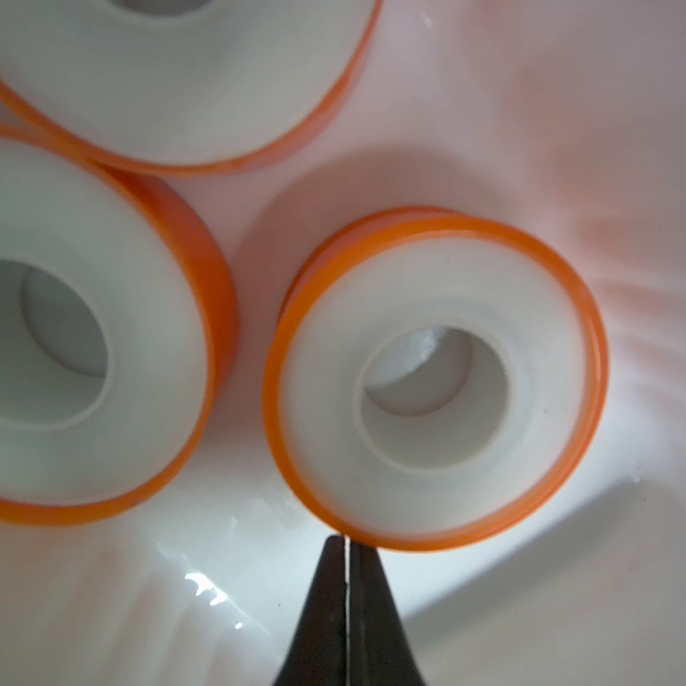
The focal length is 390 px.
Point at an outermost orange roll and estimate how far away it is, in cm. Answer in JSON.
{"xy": [30, 301], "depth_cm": 8.1}
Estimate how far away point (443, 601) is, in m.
0.128
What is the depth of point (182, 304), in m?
0.070
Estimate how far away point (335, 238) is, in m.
0.085
